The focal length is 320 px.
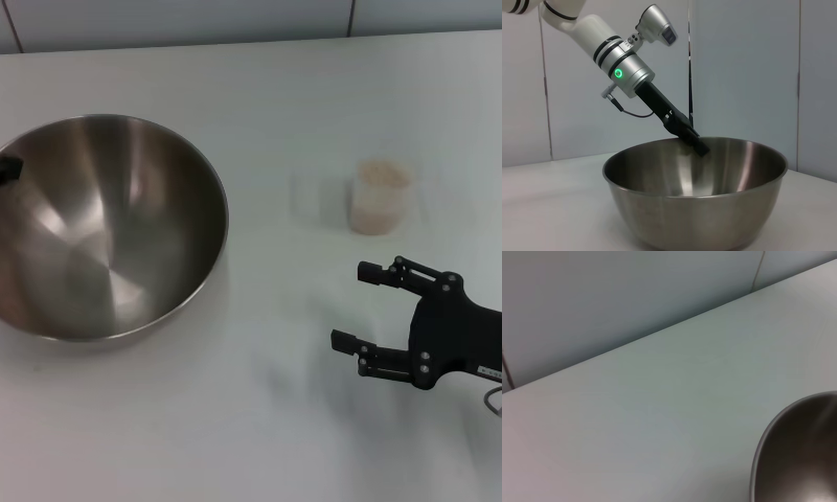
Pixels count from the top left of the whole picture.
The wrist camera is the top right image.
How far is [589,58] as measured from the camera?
0.834m

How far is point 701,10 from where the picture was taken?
0.921 metres

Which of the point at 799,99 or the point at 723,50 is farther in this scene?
the point at 723,50

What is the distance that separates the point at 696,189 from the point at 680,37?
0.579 m

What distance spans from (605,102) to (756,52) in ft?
1.368

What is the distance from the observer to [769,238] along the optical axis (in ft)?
1.284

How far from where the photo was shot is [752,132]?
78.2 centimetres

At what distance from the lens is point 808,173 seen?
642 millimetres

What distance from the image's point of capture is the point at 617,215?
47.2cm

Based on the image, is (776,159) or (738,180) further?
(738,180)

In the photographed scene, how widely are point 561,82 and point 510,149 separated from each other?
8.07 inches

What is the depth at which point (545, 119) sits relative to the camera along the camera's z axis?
31.81 inches

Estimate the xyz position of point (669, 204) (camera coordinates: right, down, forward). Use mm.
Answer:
(-3, 74, 302)

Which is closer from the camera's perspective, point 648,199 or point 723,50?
point 648,199

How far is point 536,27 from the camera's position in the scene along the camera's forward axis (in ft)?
2.508

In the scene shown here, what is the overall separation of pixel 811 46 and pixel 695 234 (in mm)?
451

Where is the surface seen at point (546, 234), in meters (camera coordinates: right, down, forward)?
(-0.164, 0.140, 0.416)

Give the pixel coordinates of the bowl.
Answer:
(695, 194)
